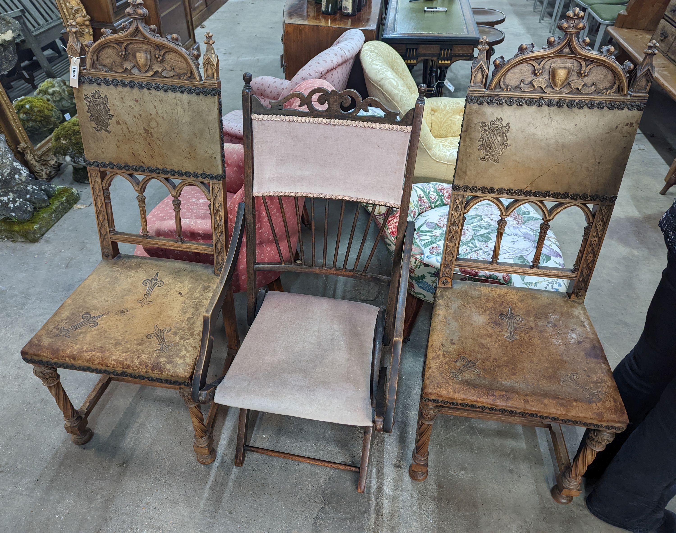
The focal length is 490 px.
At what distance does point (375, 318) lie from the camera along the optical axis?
1681 mm

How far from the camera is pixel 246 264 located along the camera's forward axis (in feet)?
5.63

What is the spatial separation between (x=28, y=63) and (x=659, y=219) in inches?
167

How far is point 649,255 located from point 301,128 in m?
2.31

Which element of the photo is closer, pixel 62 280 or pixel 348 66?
pixel 62 280

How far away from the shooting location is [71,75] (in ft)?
5.07

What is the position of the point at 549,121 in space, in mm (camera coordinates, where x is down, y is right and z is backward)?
(-430, 626, -1464)

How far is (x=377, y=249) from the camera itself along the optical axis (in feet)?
9.29

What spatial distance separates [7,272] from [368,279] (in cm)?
198

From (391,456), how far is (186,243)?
1.08 m

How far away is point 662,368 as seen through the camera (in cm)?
146

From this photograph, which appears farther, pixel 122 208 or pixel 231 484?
pixel 122 208

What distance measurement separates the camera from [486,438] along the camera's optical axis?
1.88 m

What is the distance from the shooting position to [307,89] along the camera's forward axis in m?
2.16

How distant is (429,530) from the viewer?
1.60 m

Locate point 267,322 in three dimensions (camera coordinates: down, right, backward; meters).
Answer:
(0.19, -0.23, -1.64)

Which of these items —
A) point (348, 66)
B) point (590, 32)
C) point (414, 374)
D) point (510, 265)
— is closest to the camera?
point (510, 265)

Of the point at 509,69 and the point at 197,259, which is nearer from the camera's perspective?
the point at 509,69

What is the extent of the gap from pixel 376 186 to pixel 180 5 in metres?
4.54

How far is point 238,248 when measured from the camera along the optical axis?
1590 mm

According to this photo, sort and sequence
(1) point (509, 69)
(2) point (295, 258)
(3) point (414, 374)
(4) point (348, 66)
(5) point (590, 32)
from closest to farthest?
(1) point (509, 69)
(3) point (414, 374)
(2) point (295, 258)
(4) point (348, 66)
(5) point (590, 32)

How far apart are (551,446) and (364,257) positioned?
1.33 m

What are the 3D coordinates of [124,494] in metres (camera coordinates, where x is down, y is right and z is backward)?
(0.77, -0.72, -1.67)
